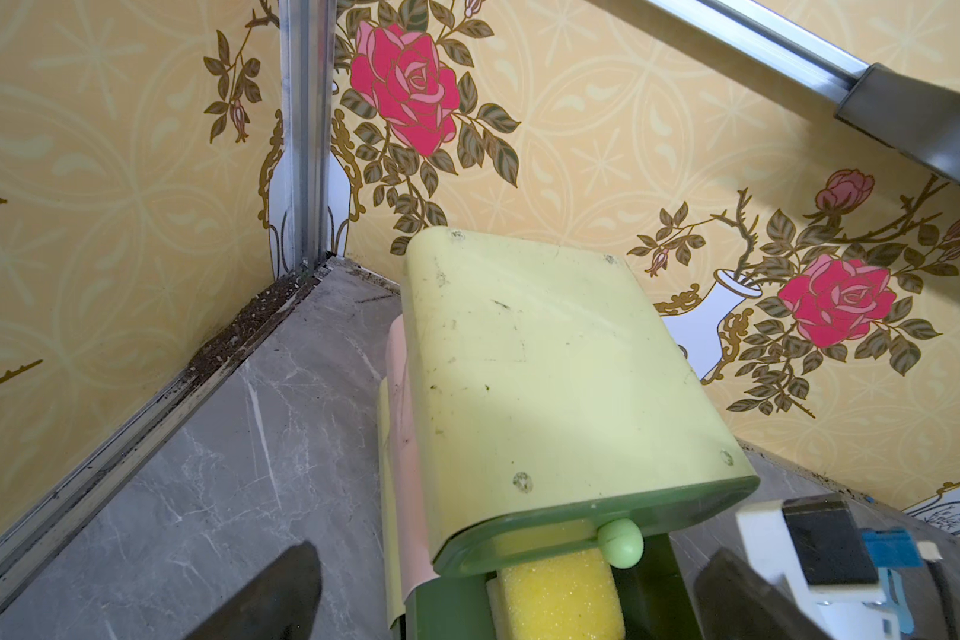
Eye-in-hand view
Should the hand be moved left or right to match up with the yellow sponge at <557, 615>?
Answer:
right
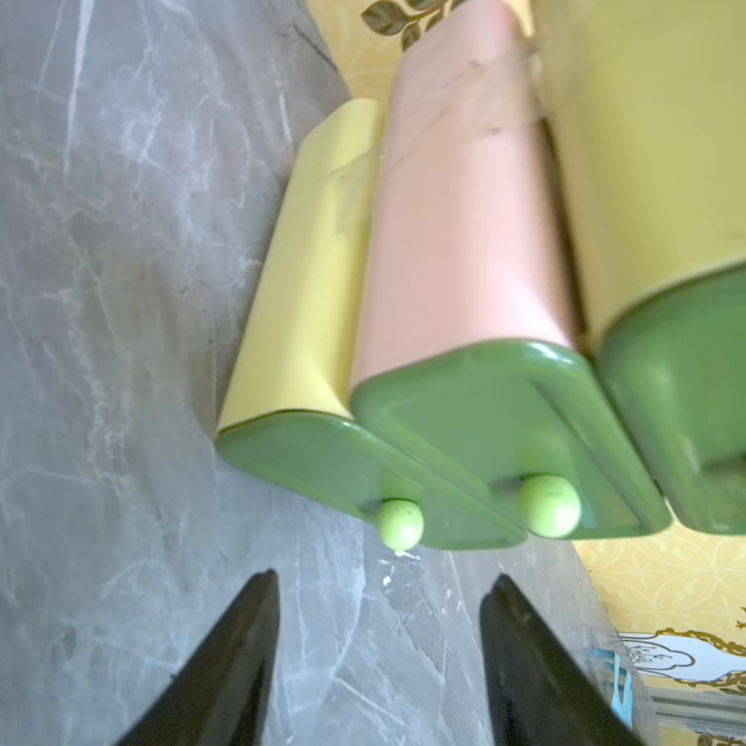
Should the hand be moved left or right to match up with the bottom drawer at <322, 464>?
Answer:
left
